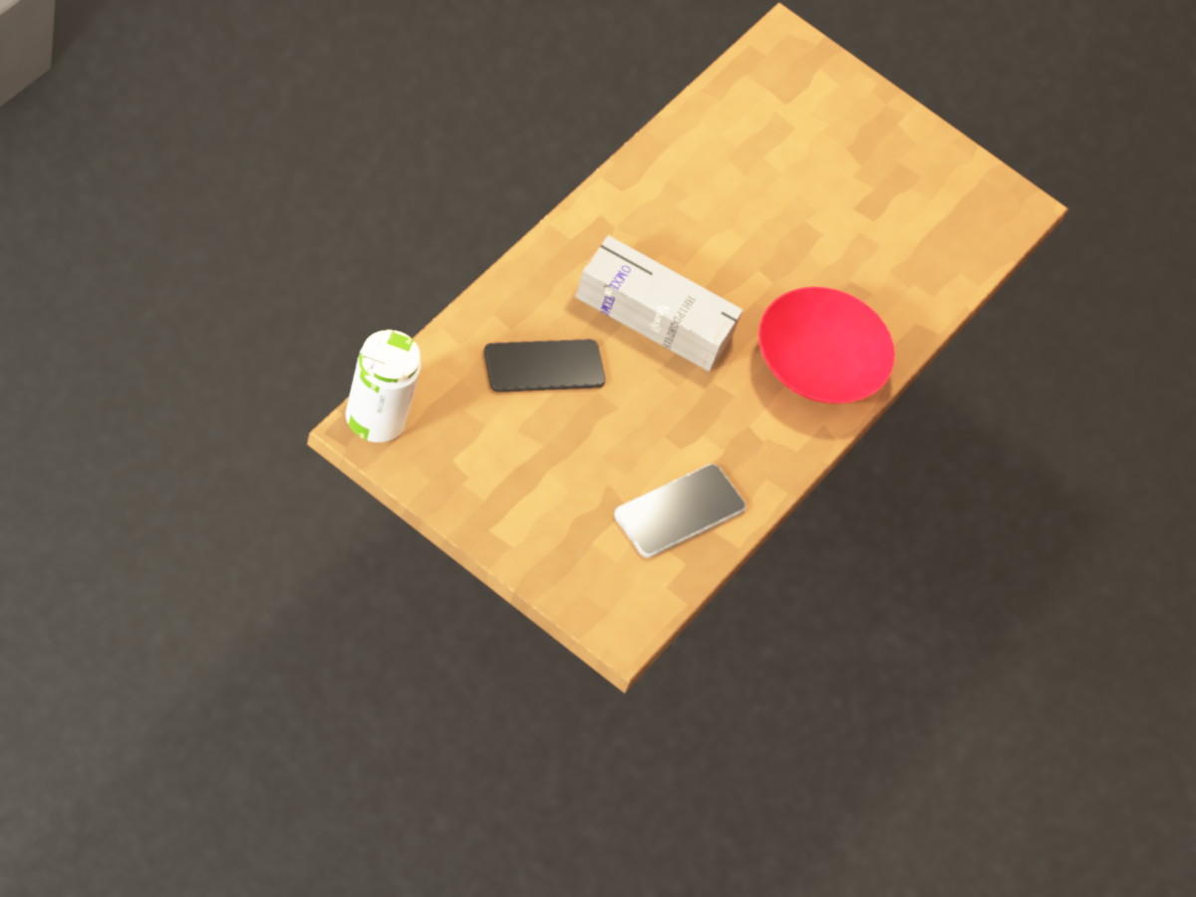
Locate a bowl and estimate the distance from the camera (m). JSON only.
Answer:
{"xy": [826, 345], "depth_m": 3.877}

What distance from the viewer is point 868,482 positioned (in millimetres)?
4568

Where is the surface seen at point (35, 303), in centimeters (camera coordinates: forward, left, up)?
(444.9, 83.7, 21.6)

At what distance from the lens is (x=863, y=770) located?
4292 millimetres

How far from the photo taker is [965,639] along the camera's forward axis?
14.592 ft

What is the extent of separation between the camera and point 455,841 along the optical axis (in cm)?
410.6

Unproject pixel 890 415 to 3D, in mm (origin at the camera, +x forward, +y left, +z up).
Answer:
(4646, -455, 52)

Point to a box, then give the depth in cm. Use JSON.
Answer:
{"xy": [658, 303], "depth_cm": 379.1}

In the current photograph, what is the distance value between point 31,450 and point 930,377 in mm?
1400

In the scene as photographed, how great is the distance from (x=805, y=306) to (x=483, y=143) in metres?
1.056

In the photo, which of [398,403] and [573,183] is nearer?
[398,403]

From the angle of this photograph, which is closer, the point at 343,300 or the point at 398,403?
the point at 398,403

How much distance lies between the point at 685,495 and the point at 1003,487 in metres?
1.047

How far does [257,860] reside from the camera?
403.3cm

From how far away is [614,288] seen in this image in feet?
12.440

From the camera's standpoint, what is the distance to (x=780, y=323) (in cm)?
386.1

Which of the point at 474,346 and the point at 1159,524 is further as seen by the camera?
the point at 1159,524

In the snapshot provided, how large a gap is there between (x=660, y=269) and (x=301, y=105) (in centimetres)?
112.6

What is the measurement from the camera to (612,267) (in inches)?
149.92
